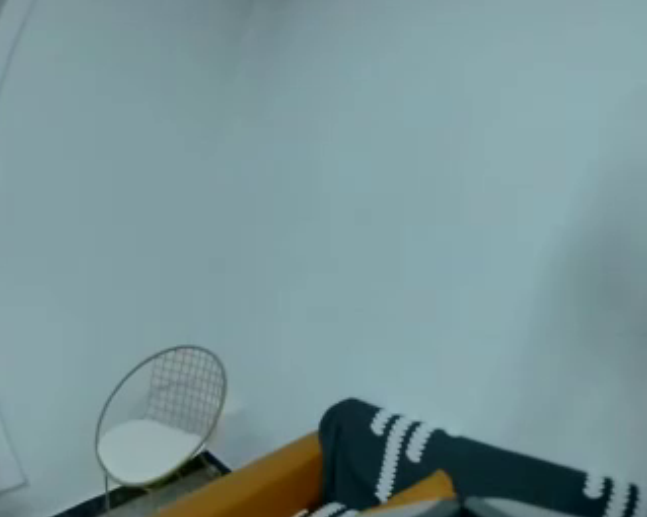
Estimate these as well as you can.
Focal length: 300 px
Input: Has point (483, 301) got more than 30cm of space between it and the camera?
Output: yes
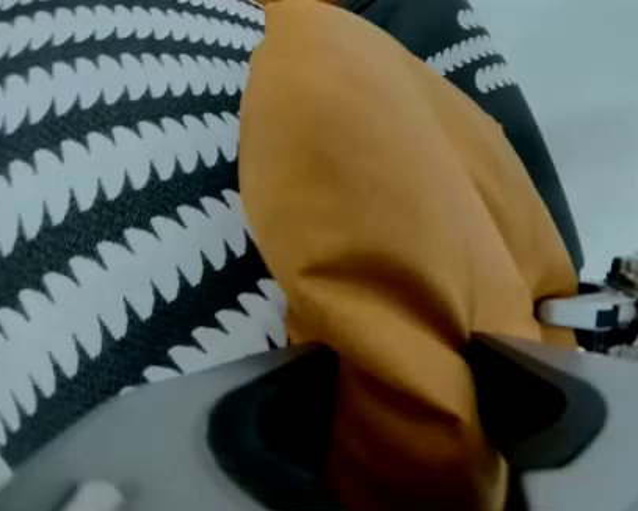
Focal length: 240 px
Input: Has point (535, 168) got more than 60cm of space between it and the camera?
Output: no
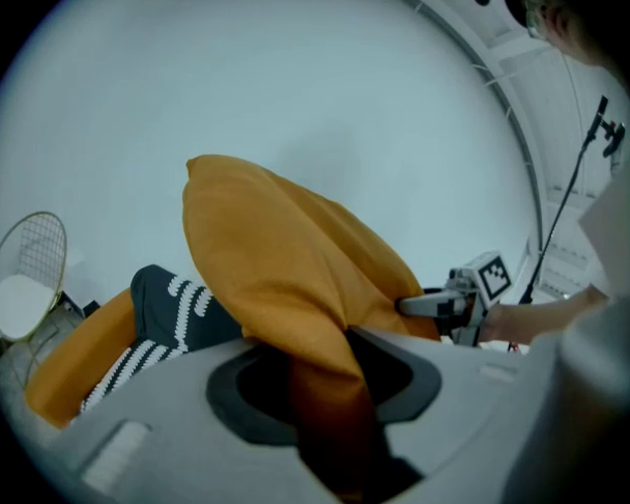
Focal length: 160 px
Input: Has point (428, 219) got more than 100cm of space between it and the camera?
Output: no
